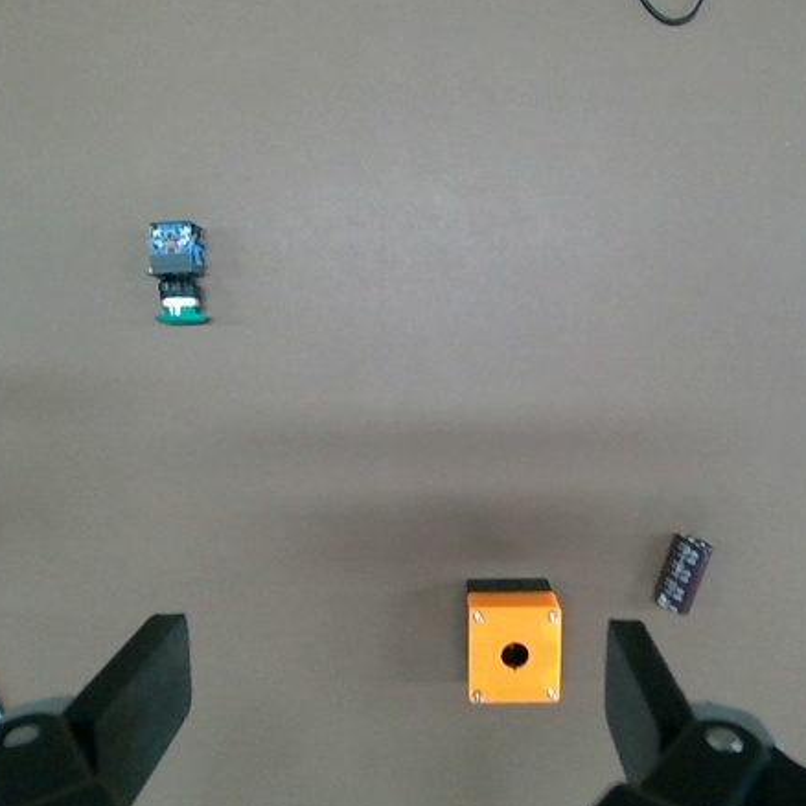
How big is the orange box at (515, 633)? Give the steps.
Actual span ~ 9.4 cm
Edge pixels: (515, 580), (515, 702)
Span in pixels = 702 - 580 = 122 px
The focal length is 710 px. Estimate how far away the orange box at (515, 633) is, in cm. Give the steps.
Depth = focal length * actual span / span in pixels = 710 * 9.4 / 122 = 54.7 cm
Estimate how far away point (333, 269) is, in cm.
58.4
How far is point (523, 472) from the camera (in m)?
0.604
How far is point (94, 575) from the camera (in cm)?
60.7
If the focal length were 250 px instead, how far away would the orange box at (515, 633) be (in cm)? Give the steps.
Depth = focal length * actual span / span in pixels = 250 * 9.4 / 122 = 19.3 cm
